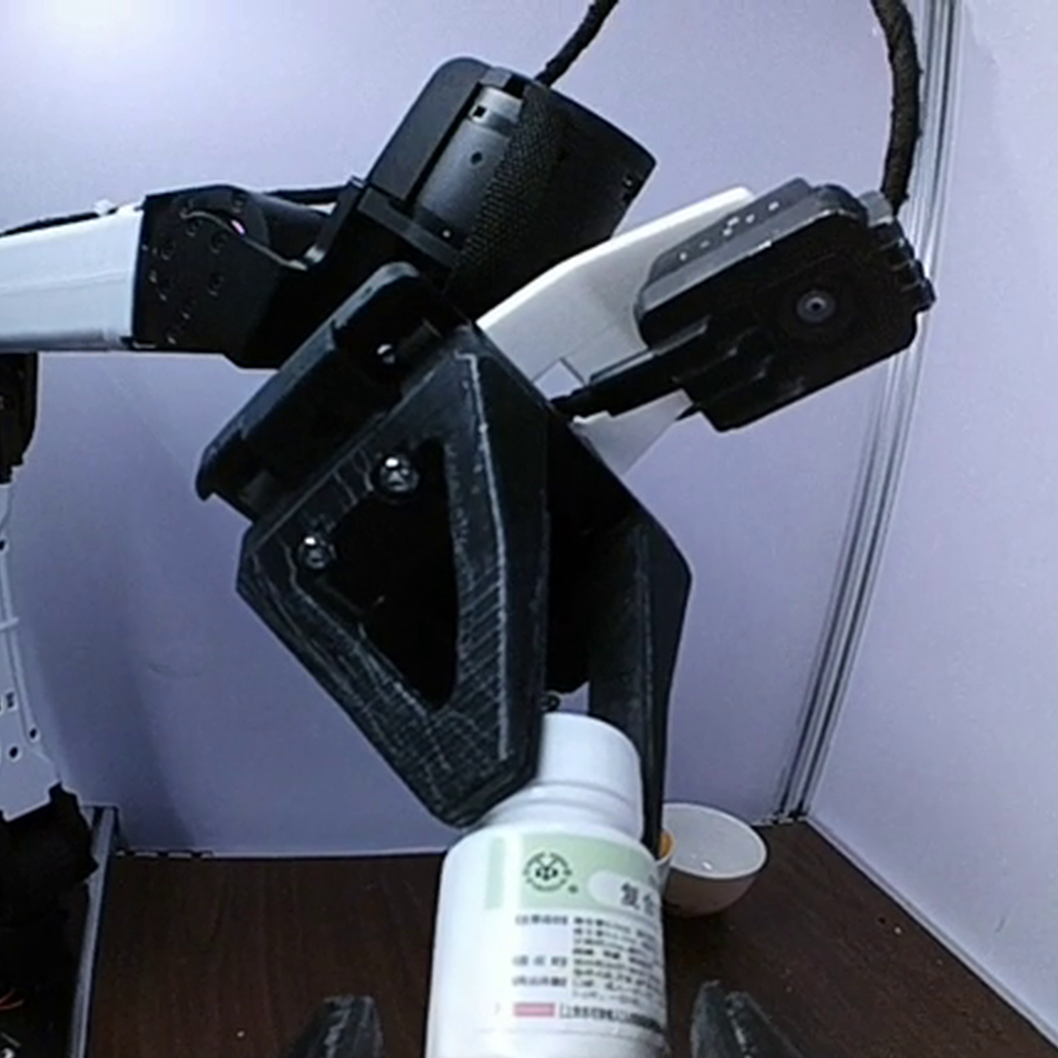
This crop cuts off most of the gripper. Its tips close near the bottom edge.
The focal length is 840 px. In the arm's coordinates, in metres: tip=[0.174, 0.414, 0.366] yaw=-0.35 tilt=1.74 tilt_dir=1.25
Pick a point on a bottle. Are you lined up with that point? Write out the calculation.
Bottle: pixel (547, 987)
Where the gripper would land if lowered straight down: (538, 1036)
Offset right in the picture: about 0.000 m
Offset up in the picture: about -0.002 m
Picture right, in the arm's axes = (cos(yaw), sin(yaw)) = (cos(-0.35), sin(-0.35)) = (0.939, -0.343)
Picture up, in the arm's axes = (-sin(yaw), cos(yaw)) = (0.343, 0.939)
Move = offset right * picture right + offset up * picture up = 0.000 * (0.939, -0.343) + (-0.002) * (0.343, 0.939) = (-0.001, -0.002) m
Target = tip + move = (0.174, 0.414) + (-0.001, -0.002) = (0.173, 0.412) m
Distance to move = sqrt((-0.001)^2 + (-0.002)^2) = 0.002 m
Lined up (within 0.02 m)? 0.002 < 0.02, so yes
